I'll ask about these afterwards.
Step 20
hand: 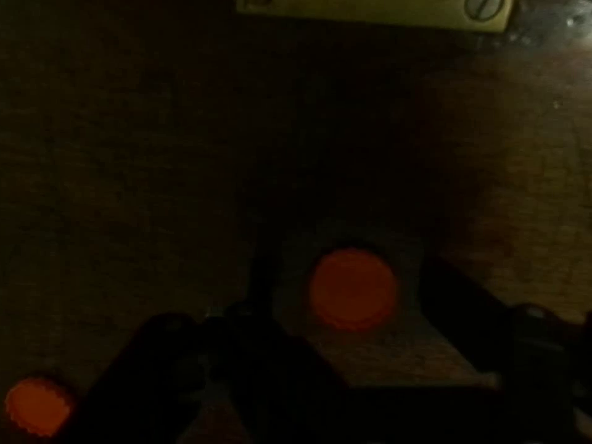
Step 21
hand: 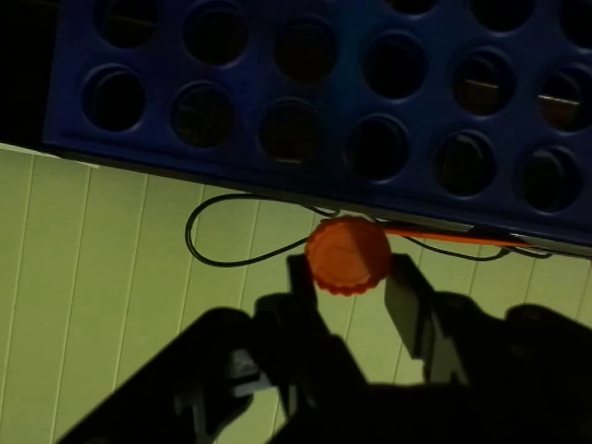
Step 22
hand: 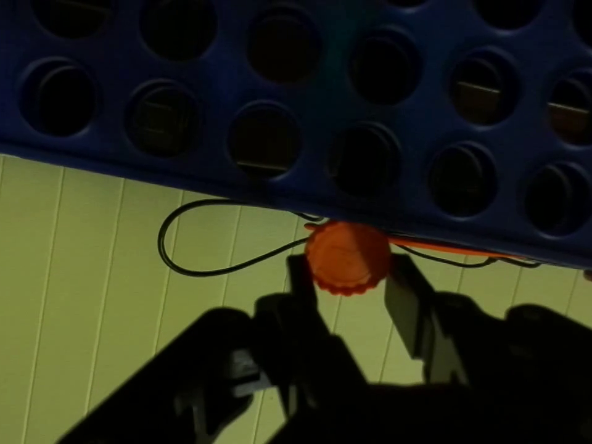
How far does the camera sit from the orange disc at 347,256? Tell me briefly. About 15.5cm.
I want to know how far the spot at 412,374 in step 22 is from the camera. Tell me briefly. That's 67.5cm.
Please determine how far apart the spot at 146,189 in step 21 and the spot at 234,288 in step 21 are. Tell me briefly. I'd say 19.6cm.
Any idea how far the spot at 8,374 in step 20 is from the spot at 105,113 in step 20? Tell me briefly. Best guess: 13.9cm.
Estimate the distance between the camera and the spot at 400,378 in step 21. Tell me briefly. Roughly 69.3cm from the viewpoint.
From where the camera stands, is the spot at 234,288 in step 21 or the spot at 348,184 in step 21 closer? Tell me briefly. the spot at 348,184 in step 21
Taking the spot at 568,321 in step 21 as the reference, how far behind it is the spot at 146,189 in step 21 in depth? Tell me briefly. 52.8cm.
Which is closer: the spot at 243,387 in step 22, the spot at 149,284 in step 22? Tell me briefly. It's the spot at 243,387 in step 22.
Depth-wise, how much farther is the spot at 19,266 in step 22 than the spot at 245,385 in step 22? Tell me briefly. Around 50.6cm, I think.
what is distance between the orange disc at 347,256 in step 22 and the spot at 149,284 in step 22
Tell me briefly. I'd say 54.4cm.
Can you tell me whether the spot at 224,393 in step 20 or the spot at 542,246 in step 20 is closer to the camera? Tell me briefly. Should be the spot at 224,393 in step 20.
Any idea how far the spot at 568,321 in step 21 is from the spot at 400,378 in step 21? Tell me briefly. About 61.2cm apart.
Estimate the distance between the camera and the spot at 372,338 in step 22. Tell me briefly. Approximately 66.3cm.
